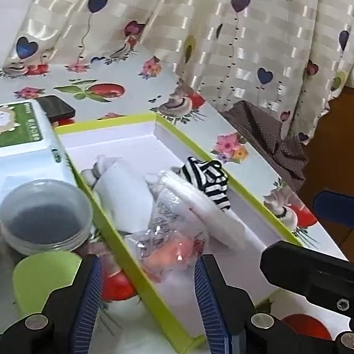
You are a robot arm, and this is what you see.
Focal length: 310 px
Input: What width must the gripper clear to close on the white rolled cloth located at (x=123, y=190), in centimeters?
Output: I'd put it at 4.6 centimeters.
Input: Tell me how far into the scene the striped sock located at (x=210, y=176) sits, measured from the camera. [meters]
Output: I'd estimate 0.328 meters.
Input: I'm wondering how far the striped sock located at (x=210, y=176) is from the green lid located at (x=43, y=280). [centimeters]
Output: About 21.7 centimeters apart.
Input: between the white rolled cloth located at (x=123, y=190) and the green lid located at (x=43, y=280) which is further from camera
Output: The white rolled cloth sits farther back.
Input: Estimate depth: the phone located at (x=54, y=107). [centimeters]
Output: Maybe 44.8 centimeters.
